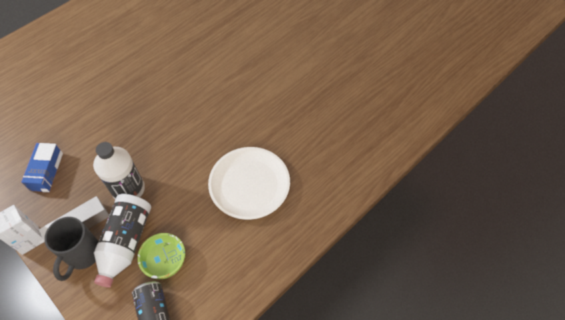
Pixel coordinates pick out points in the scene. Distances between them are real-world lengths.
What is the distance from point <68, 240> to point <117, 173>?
17.2 centimetres
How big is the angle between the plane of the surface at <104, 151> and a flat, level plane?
1°
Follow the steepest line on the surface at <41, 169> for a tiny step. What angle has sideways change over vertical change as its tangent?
90°
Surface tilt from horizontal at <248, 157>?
22°
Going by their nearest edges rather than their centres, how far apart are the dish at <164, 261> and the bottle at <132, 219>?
0.7 centimetres
